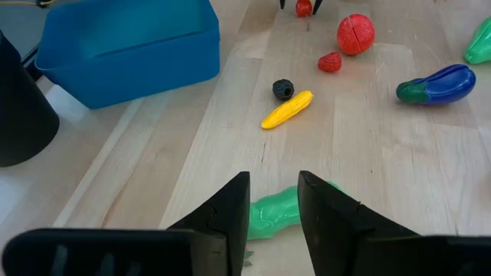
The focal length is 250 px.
Could you estimate how far the green cucumber is from the camera? Tell me briefly.
0.185 metres or so.

Could you tell me how far to the left or right the green cucumber is from the fingers? Tell me briefly.
Looks like 0.012 metres to the right.

Up or down in the image to point at the green cucumber? Tell me briefly.
The gripper should go down.

